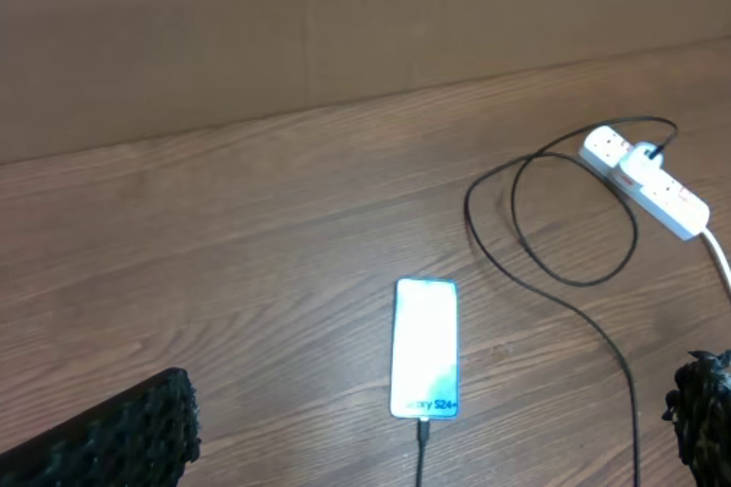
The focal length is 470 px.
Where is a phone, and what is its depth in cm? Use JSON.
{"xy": [426, 373], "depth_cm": 53.4}
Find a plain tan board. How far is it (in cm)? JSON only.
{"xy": [114, 54], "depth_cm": 48.2}
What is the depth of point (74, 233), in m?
0.537
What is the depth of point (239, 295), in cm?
54.1
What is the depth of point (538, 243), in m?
0.637
